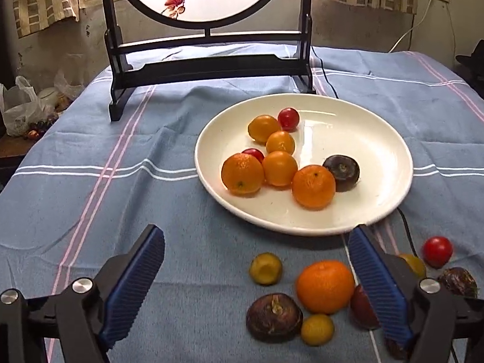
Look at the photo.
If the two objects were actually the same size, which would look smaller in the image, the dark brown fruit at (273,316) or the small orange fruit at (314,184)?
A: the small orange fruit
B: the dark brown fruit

A

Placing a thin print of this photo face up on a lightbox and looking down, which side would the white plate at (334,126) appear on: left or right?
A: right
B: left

A

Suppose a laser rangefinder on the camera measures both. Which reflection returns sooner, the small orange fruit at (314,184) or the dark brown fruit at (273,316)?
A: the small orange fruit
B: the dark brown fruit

B

